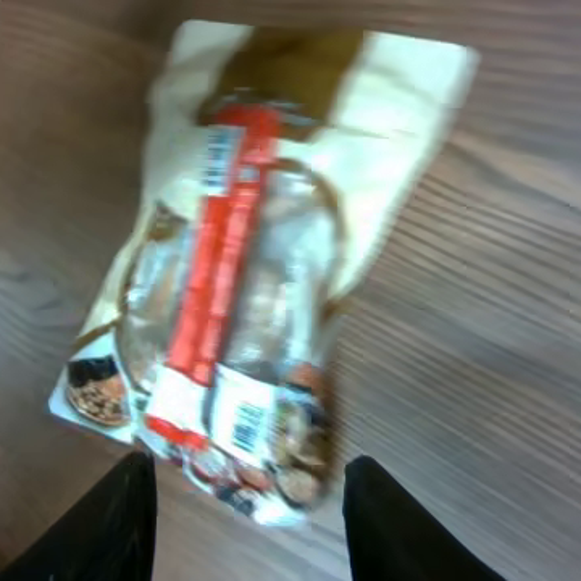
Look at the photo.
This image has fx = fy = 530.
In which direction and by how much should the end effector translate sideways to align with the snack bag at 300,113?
0.7 in right
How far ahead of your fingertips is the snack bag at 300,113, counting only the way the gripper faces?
6.6 in
